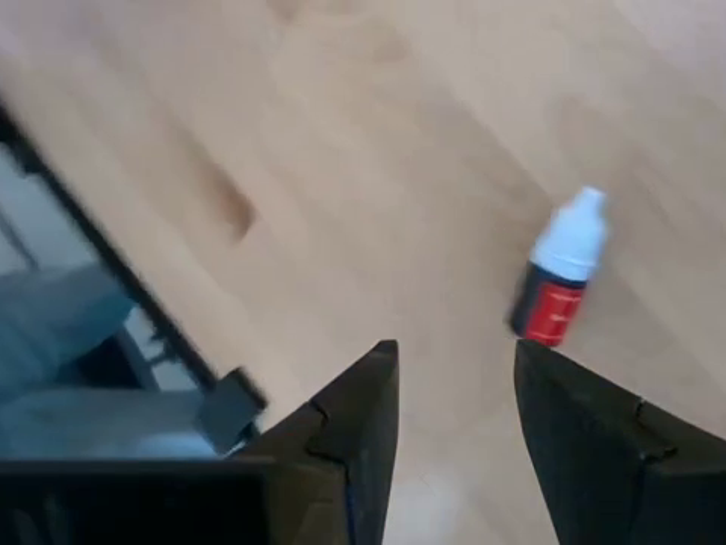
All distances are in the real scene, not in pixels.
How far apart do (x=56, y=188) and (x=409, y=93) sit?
0.752ft

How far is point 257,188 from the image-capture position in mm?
213

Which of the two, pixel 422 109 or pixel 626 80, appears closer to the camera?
pixel 626 80

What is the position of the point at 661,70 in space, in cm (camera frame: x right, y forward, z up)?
(7.9, 12.1, 5.3)

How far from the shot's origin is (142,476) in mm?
36

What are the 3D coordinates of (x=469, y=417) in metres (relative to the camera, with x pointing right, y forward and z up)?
(0.042, 0.187, -0.056)

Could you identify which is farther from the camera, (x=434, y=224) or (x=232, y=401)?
(x=232, y=401)

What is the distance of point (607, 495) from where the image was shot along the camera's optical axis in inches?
2.48

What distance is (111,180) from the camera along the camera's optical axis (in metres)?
0.267

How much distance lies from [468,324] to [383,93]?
87mm

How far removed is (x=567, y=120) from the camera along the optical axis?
137 millimetres

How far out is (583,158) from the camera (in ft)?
0.452

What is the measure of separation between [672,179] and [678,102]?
20 mm

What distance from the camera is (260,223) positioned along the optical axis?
21.8cm

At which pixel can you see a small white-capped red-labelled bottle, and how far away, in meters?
(557, 285), 0.137 meters

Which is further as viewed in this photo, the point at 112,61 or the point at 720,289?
the point at 112,61

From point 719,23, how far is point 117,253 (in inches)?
11.12

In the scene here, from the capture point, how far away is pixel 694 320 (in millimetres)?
133
